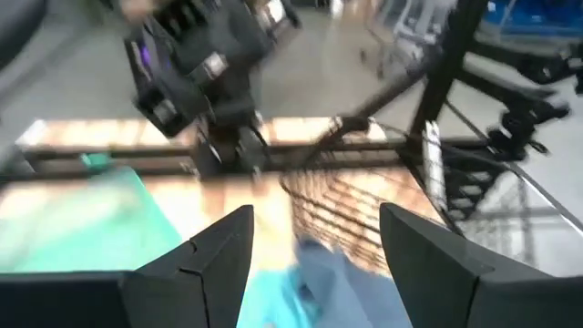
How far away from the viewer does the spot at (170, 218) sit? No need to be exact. About 46 cm.
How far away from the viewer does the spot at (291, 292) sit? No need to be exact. About 34 cm.
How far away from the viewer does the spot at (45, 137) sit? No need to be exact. About 59 cm.
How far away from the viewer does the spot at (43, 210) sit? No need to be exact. About 46 cm.
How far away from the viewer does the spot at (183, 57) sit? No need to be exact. About 33 cm.
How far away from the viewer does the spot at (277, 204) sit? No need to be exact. About 50 cm.
